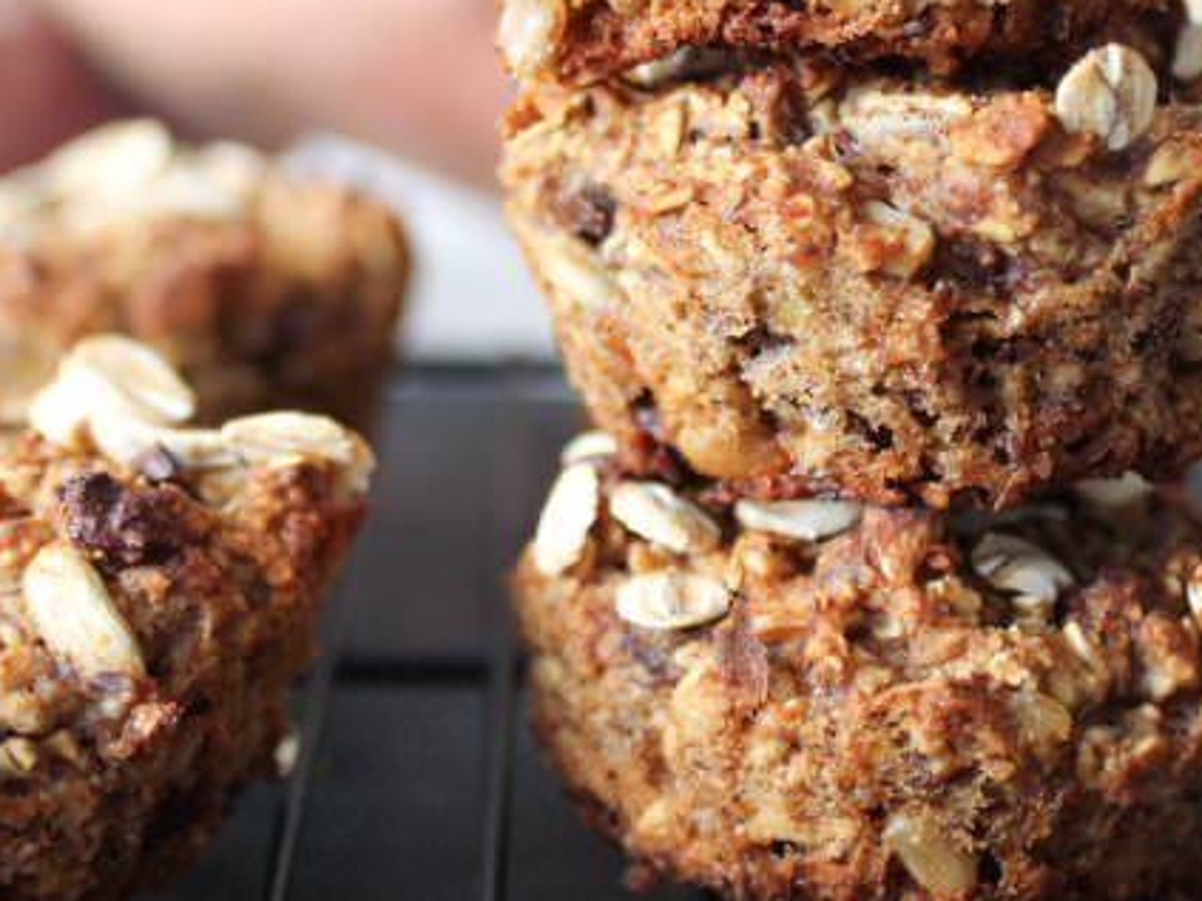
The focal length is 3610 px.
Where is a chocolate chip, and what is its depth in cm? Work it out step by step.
Pixel: (123, 518)
Endpoints: (61, 504), (194, 532)
Size in the image = sqrt((194 - 61)^2 + (532 - 504)^2) = 136 px
Actual size ≈ 1.1 cm
Distance = focal length * actual size / size in the image = 3610 * 1.1 / 136 = 29.2 cm
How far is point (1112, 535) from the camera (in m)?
0.29
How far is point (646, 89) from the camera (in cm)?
28.1
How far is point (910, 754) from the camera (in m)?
0.28
